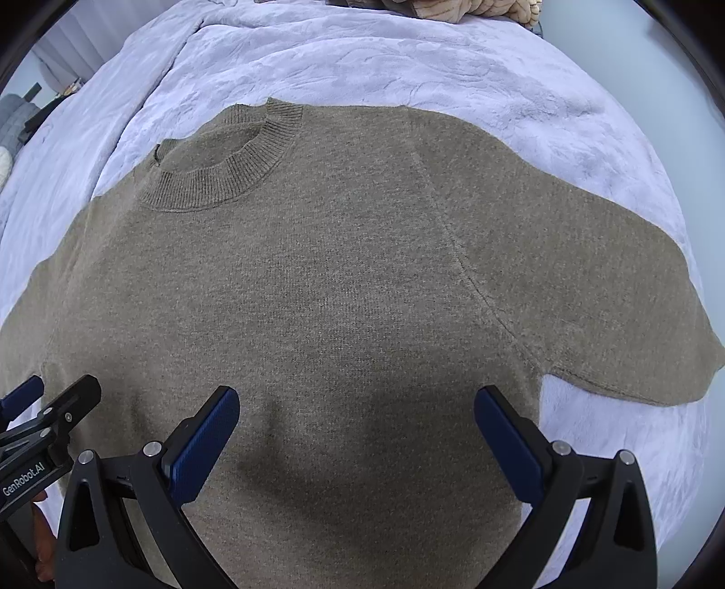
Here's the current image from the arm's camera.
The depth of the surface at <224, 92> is 17.7 cm.
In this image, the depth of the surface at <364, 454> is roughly 11.5 cm.
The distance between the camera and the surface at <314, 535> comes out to 10.7 cm.
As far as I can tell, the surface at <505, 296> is 12.4 cm from the camera.
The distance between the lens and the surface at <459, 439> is 11.3 cm.
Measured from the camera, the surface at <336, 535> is 10.6 cm away.
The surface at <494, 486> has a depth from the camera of 10.5 cm.
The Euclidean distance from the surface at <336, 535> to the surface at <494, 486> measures 8.3 cm.
